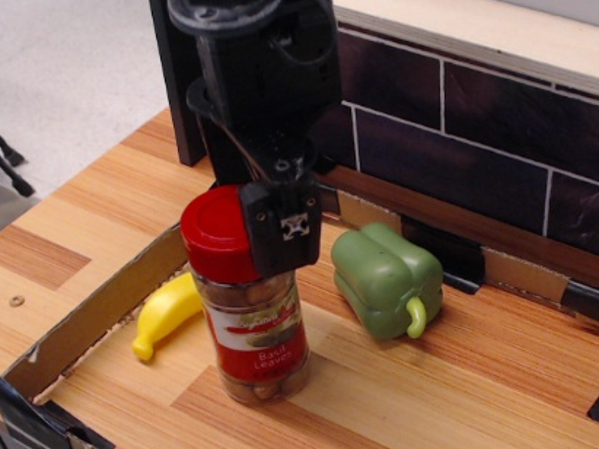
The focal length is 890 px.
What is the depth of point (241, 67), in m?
0.314
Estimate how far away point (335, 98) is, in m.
0.341
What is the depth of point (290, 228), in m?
0.331
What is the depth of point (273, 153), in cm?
32.2
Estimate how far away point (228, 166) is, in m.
0.397
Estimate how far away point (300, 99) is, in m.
0.335
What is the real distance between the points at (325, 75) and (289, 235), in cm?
6.1
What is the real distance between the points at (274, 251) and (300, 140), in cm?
5.3
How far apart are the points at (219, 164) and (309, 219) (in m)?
0.075
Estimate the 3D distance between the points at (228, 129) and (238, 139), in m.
0.007
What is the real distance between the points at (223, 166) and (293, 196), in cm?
8.7
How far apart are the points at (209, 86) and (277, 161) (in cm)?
4.6
